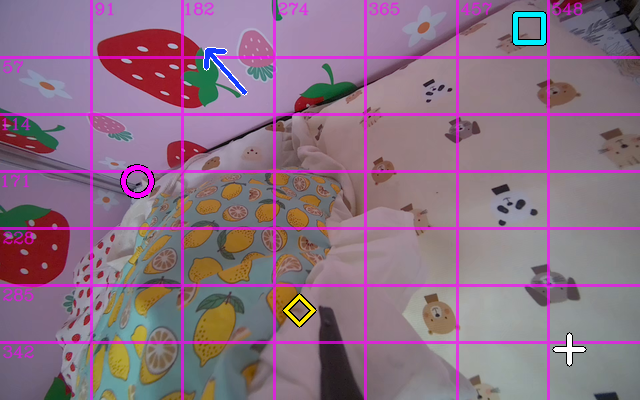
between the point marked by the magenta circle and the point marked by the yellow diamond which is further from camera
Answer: The point marked by the magenta circle
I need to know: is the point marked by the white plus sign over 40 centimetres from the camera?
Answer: No
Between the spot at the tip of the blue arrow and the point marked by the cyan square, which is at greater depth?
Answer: The spot at the tip of the blue arrow
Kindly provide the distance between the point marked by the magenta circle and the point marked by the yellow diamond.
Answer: Roughly 88.4 centimetres
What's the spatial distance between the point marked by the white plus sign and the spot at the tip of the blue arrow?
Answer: Roughly 55.7 centimetres
